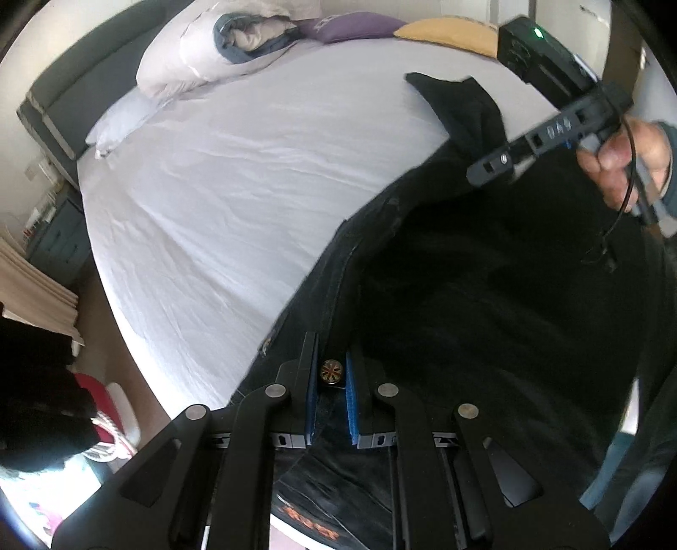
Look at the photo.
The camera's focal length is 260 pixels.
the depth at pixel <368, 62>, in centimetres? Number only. 49.1
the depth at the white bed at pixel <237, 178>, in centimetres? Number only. 34.7
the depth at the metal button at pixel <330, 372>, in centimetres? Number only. 9.9
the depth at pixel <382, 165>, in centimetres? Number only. 30.6
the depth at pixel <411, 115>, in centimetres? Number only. 34.9
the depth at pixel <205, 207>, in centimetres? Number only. 33.1
